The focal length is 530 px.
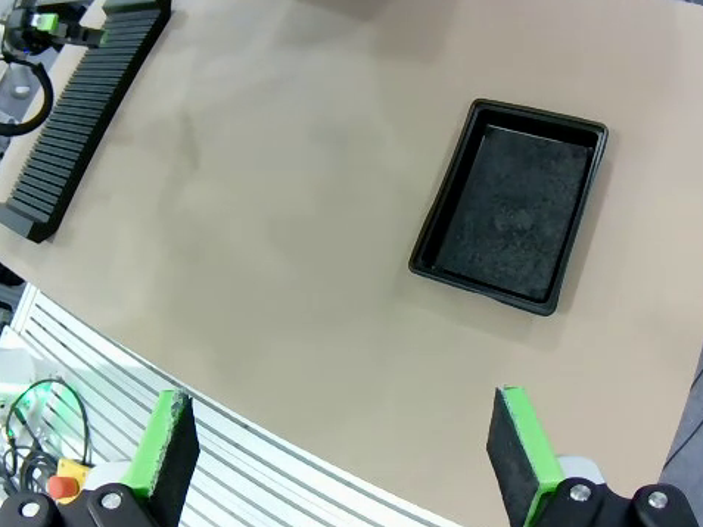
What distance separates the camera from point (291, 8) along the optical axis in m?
0.70

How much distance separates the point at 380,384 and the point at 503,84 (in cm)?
33.8

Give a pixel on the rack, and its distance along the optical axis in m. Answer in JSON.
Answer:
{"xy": [89, 102], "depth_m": 0.802}

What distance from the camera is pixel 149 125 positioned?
29.26 inches

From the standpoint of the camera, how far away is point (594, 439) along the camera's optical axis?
401 mm

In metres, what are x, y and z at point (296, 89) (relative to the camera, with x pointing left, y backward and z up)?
(0.068, -0.646, 0.222)

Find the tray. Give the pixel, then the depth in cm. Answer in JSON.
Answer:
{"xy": [512, 205], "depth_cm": 48.1}

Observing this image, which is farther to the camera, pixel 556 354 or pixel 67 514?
pixel 556 354

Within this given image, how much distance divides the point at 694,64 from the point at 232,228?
0.56 metres

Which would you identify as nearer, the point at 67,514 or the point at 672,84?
the point at 67,514

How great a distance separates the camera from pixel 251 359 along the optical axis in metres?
0.55

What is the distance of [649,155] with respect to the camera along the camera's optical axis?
0.45 meters

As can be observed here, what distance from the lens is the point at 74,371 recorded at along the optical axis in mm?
860

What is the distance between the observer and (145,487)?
0.10m

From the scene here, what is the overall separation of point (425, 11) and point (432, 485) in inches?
21.14

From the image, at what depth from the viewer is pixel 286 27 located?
692 millimetres

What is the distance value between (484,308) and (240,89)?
0.44 metres

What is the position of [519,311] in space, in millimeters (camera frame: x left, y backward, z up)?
(-151, -461, -43)

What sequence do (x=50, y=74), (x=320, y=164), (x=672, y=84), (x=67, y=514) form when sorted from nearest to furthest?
(x=67, y=514) < (x=672, y=84) < (x=320, y=164) < (x=50, y=74)
